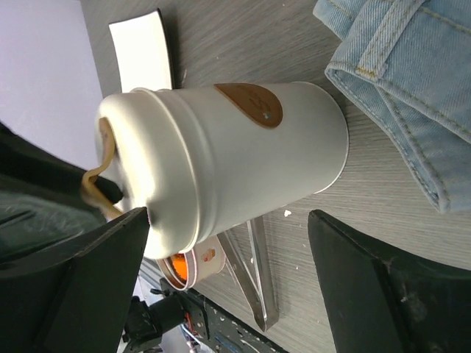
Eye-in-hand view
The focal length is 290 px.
the denim cloth located at (399,64) L-R distance from jaws:
right: 8.7 centimetres
the brown oval label located at (254,99) offset from gripper (L/R):
right: 1.7 centimetres
TCP advance needed to reach the denim cloth located at (399,64):
5.5 centimetres
end effector to the brown oval label located at (254,99) axial:
8.0 centimetres
